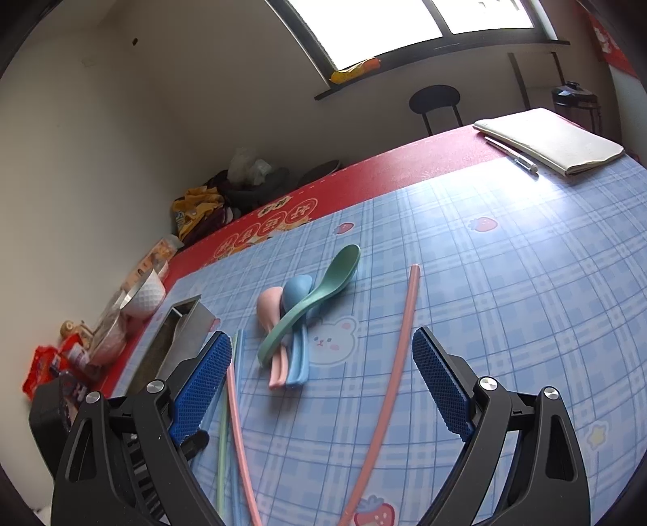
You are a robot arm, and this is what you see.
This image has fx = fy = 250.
Work out which of pixel (480, 321) and the spoons seen at (299, 312) is closer to the camera.
=> pixel (480, 321)
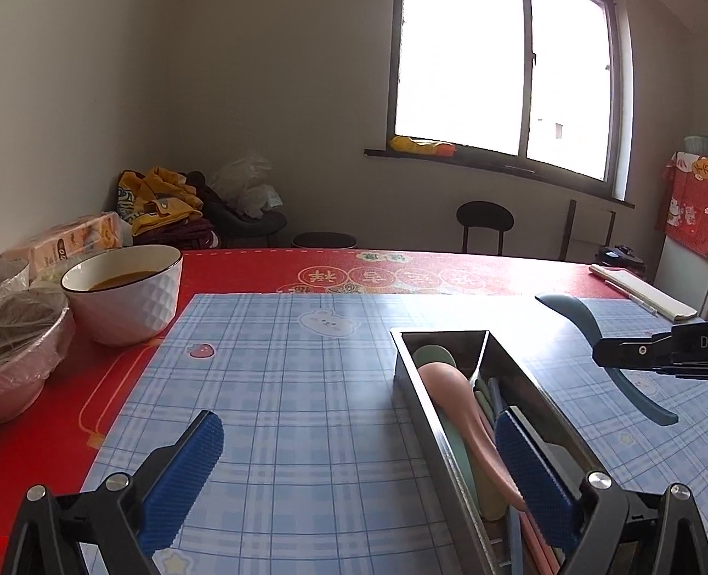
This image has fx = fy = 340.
Work out which of the steel utensil box seen at (516, 368) and the blue spoon seen at (573, 314) is closer to the camera.
=> the blue spoon
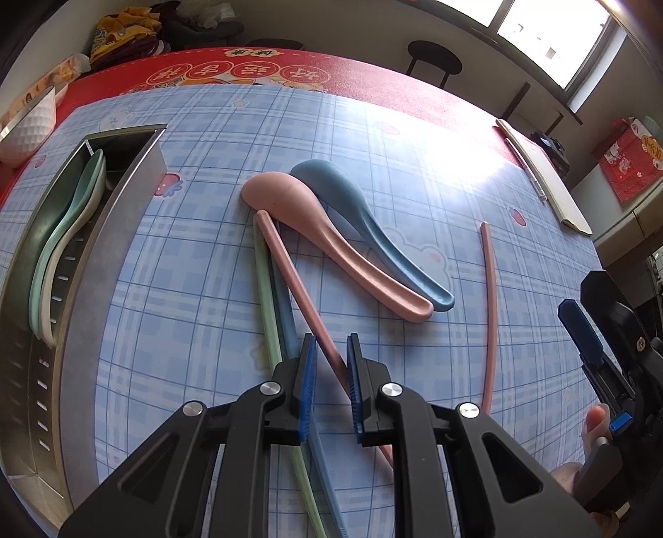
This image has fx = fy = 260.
Work out which of the blue spoon seen at (373, 231) and the blue chopstick seen at (286, 315) is closer to the camera.
=> the blue chopstick
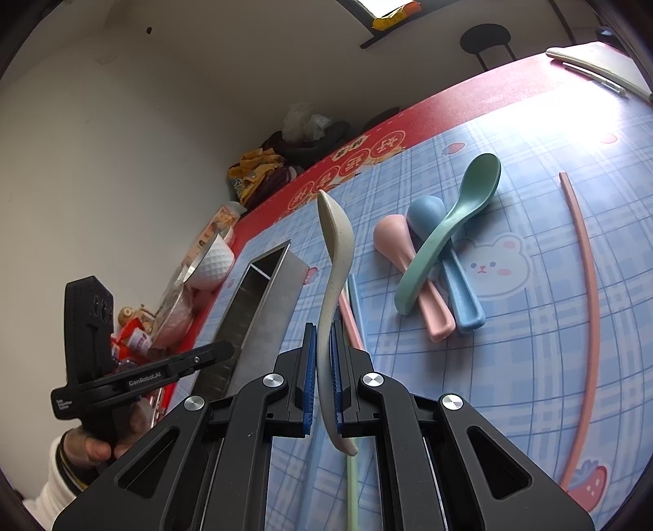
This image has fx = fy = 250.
Work out which of pixel (259, 89) and the blue checked mat seen at (530, 326) is closer to the camera.
=> the blue checked mat seen at (530, 326)
